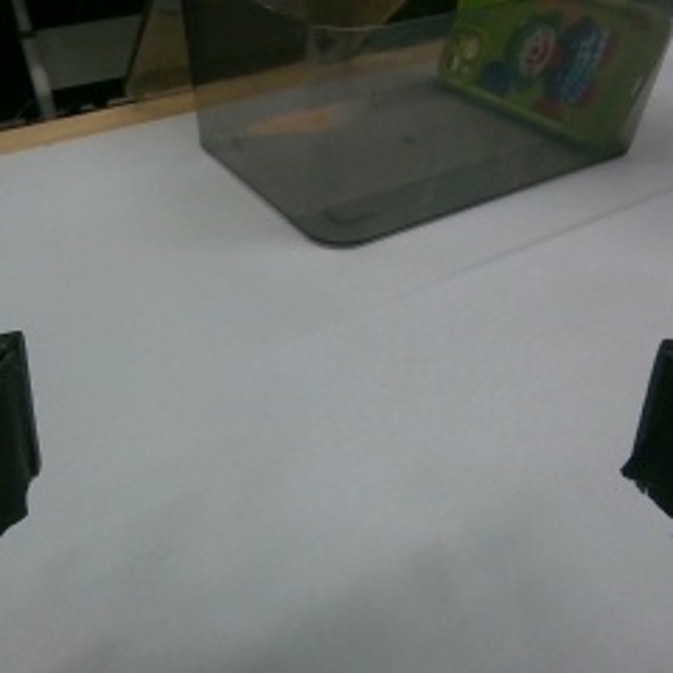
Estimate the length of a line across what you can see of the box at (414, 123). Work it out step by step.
Actual size ~ 25.0 cm
Edges: (200, 123), (635, 123)
Size in pixels = 635 - 200 = 435 px
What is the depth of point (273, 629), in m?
0.16
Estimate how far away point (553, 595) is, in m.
0.16
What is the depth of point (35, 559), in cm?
17.6
